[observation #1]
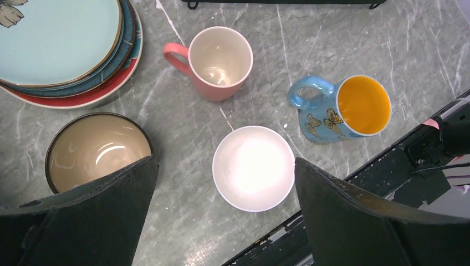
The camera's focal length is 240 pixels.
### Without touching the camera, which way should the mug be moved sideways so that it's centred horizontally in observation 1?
Left

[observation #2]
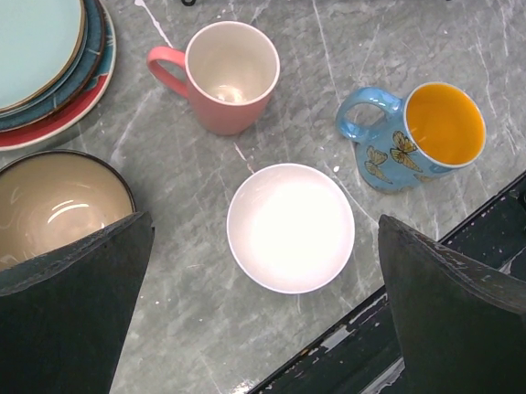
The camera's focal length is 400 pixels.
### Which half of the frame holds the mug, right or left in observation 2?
Right

